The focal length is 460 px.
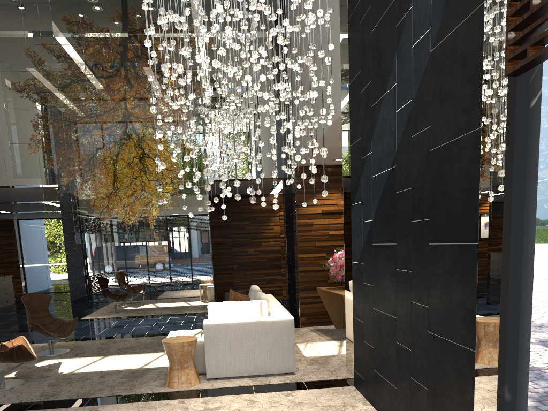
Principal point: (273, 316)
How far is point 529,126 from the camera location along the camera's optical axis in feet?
6.18

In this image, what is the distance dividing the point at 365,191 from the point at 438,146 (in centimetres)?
141

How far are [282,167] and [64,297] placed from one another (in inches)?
569

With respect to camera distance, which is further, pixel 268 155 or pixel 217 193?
pixel 217 193

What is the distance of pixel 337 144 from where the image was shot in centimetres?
621

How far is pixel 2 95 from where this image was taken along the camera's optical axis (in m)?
8.43

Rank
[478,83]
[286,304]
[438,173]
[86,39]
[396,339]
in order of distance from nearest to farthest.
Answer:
[478,83]
[438,173]
[396,339]
[86,39]
[286,304]

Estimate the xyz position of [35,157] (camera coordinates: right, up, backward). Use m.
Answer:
(-4.03, 2.69, -7.80)

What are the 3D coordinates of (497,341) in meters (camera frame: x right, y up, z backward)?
(1.07, -0.12, -2.20)

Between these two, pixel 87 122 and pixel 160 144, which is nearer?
pixel 160 144

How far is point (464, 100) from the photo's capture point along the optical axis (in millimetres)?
2368

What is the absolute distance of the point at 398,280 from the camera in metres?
3.41

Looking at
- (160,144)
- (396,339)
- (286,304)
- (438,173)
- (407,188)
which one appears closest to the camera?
(438,173)

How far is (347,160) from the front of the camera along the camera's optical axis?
181 inches

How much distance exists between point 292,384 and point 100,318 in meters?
5.62

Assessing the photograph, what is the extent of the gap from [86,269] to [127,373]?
13.6 feet

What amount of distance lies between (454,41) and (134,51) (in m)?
6.90

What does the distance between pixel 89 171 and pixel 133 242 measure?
1.60m

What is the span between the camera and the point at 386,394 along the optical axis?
3.84 metres

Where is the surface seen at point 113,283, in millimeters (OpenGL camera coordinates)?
(-3177, 643, -9146)

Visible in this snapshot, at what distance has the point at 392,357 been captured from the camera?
12.0ft

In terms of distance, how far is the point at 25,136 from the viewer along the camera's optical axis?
774cm

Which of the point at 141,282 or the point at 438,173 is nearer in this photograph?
the point at 438,173
